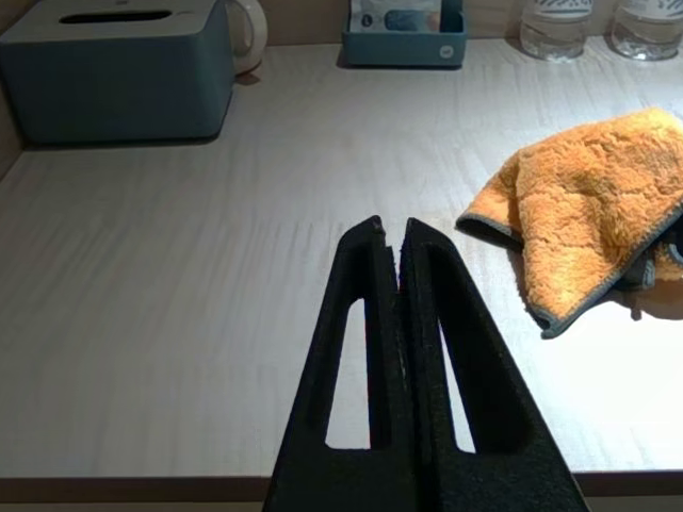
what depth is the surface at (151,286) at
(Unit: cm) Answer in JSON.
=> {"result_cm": 42.2}
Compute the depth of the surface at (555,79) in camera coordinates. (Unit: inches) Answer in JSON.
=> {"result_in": 25.3}
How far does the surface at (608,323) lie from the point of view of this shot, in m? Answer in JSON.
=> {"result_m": 0.382}
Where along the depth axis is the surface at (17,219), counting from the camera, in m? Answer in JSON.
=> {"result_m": 0.487}
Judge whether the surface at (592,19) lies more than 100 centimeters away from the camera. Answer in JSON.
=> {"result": false}
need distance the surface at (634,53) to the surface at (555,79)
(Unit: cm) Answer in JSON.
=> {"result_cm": 9.5}
